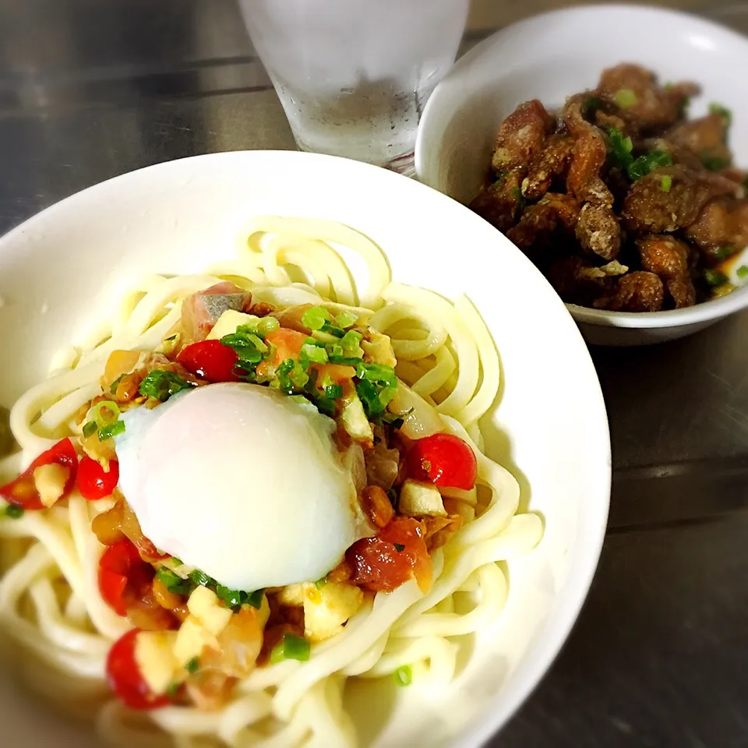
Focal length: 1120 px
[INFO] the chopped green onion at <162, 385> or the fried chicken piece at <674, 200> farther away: fried chicken piece
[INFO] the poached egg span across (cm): 4
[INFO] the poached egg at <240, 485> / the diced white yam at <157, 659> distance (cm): 5
